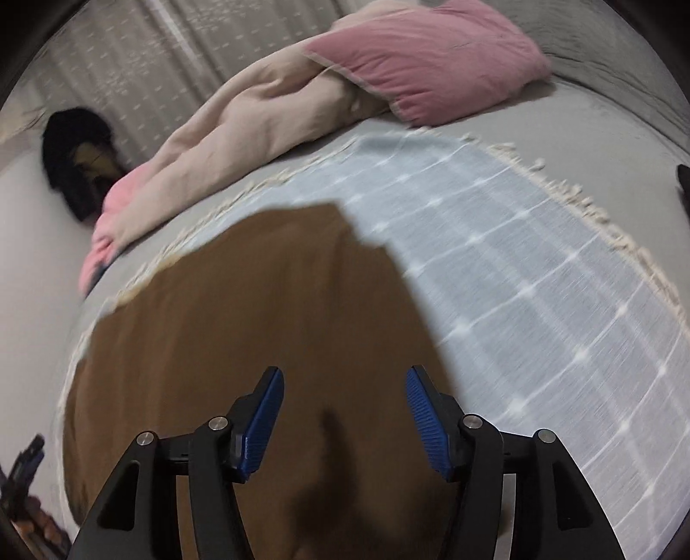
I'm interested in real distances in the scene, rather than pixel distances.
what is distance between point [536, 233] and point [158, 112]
2395 millimetres
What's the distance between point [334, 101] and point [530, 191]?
458 millimetres
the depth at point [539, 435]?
60 millimetres
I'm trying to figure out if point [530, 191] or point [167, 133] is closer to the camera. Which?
point [530, 191]
